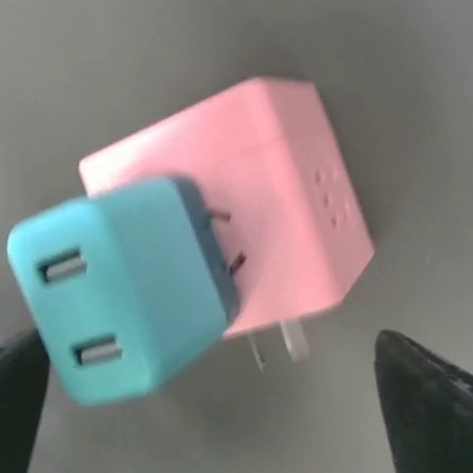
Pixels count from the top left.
Operator: Rotate the picture so its left edge becomes the top. Is the teal USB plug now above or below the pink socket cube near (257, 146)?
Robot: above
Operator: Cropping away the upper part of the picture bit by bit, which of the teal USB plug or the pink socket cube near (257, 146) is the last to remain?
Robot: the teal USB plug
Operator: Told to pick the object farther right in the photo, which should the robot choose: the teal USB plug or the pink socket cube near (257, 146)?
Robot: the pink socket cube
Operator: After rotating the image 180 degrees, would the teal USB plug be shown lower than the pink socket cube near (257, 146)?
Robot: no
